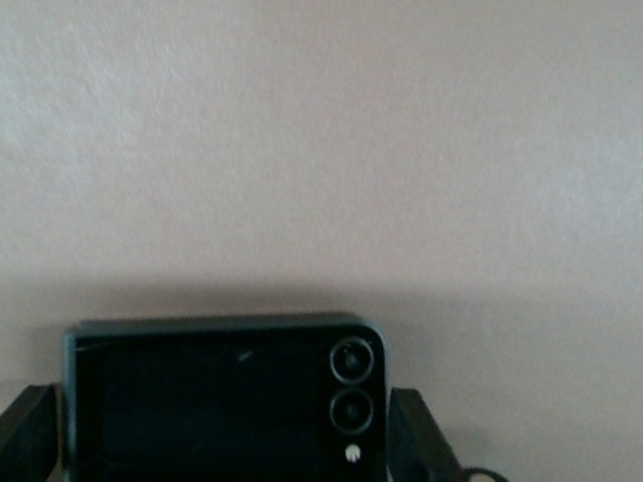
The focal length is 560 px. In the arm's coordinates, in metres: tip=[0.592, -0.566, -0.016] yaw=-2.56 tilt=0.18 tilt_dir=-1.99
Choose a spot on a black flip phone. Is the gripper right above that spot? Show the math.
Black flip phone: at (224, 421)
Going straight down, the gripper lands at: (224, 400)
Offset right in the picture ≈ -0.003 m
Offset up in the picture ≈ 0.004 m
Picture right, in the arm's axes = (cos(yaw), sin(yaw)) = (cos(-2.56), sin(-2.56)) = (-0.836, -0.549)
Picture up, in the arm's axes = (-sin(yaw), cos(yaw)) = (0.549, -0.836)
Move = offset right * picture right + offset up * picture up = -0.003 * (-0.836, -0.549) + 0.004 * (0.549, -0.836) = (0.005, -0.002) m
New position = tip + move = (0.592, -0.566) + (0.005, -0.002) = (0.597, -0.568) m
Length of the move = sqrt(0.005^2 + (-0.002)^2) = 0.005 m
Lined up (within 0.02 m)? 0.005 < 0.02, so yes
